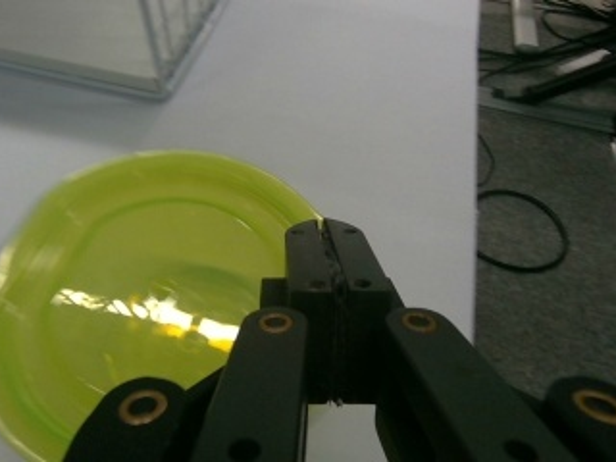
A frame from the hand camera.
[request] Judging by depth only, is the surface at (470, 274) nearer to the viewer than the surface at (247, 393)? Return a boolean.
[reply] False
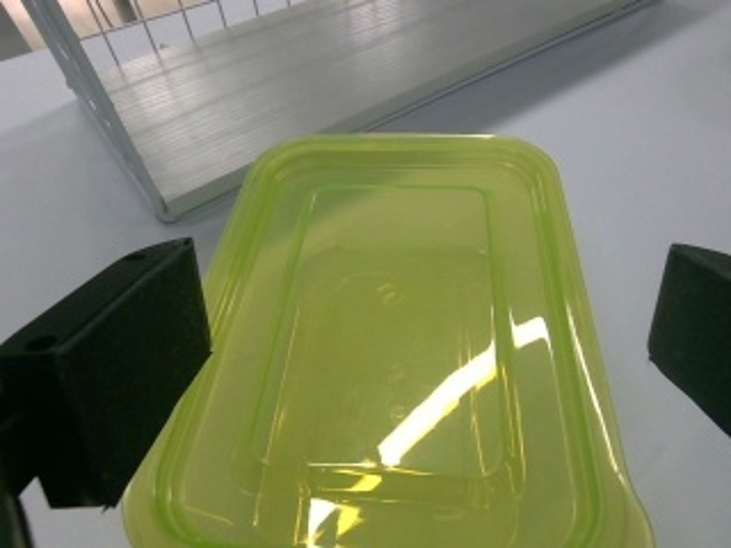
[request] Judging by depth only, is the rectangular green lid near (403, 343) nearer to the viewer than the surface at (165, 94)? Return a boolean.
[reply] True
